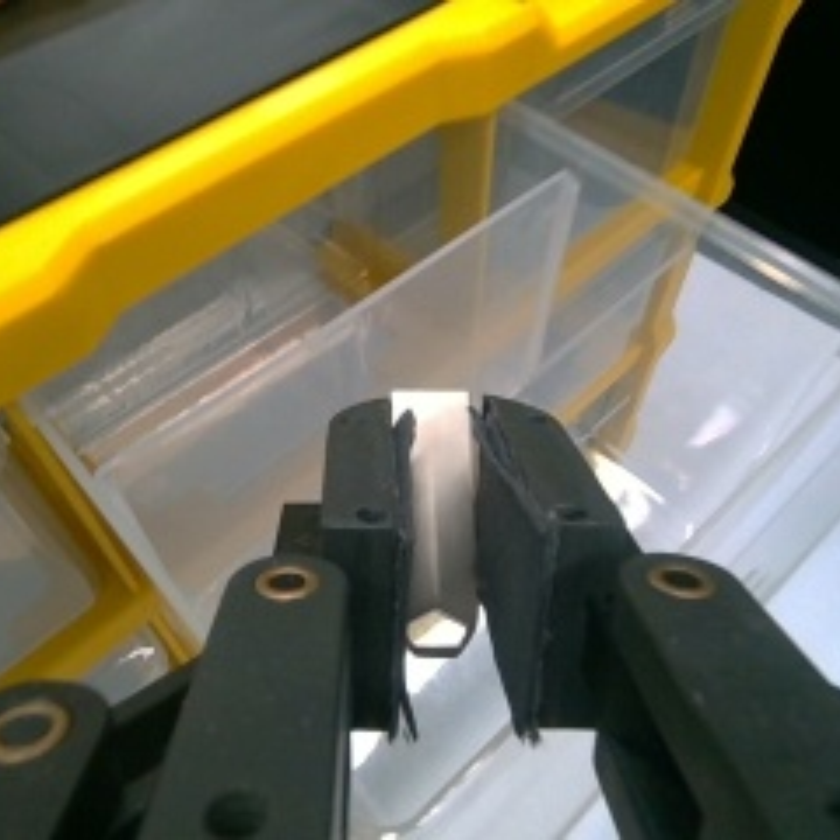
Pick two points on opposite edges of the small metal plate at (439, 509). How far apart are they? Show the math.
Physical size ≈ 3.2 cm
Edge pixels: (431, 392), (451, 657)
Size in pixels = √((451 − 431)² + (657 − 392)²) = 266 px
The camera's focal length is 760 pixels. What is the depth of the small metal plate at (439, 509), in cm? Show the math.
Depth = focal length × physical size / size in pixels = 760 × 3.2 / 266 = 9.1 cm
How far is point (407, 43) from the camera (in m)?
0.146
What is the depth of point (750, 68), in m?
0.243
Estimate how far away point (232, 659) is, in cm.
6.1
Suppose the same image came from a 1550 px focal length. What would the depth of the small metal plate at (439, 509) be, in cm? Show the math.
Depth = focal length × physical size / size in pixels = 1550 × 3.2 / 266 = 18.6 cm
